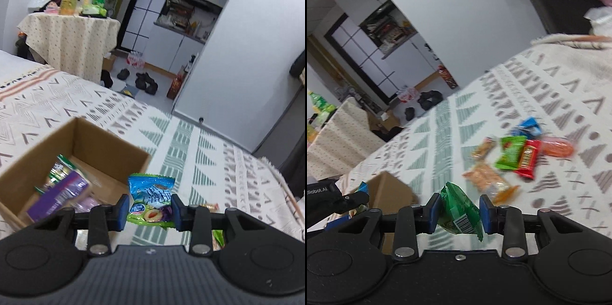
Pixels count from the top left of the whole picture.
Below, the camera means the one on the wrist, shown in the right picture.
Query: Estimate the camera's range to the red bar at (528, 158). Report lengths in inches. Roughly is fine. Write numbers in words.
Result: Eleven inches
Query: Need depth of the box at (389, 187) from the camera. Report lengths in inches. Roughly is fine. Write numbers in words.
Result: Twelve inches
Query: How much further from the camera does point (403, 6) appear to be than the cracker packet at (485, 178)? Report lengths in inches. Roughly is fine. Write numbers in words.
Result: Thirty inches
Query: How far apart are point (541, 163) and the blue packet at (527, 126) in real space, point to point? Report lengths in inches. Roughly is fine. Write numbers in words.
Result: Three inches
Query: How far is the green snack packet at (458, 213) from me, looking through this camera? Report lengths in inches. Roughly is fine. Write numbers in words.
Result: Five inches
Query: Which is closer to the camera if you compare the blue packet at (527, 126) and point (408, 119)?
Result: The blue packet at (527, 126)
